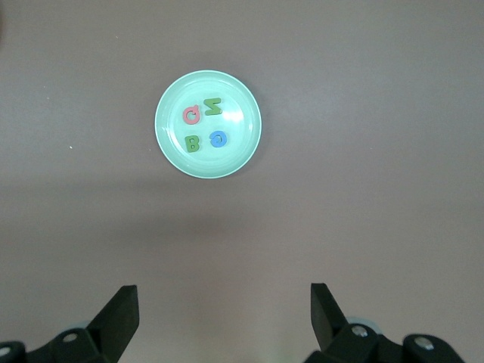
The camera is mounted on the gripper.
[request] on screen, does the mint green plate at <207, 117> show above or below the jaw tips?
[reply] The mint green plate at <207, 117> appears above the jaw tips in the frame.
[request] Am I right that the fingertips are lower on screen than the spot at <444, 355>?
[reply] No.
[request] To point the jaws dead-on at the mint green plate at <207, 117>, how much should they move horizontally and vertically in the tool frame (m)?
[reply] Move the gripper 0.055 metres to the left and 0.137 metres up.
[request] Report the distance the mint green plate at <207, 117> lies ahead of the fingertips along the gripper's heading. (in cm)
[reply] About 41.6 centimetres.
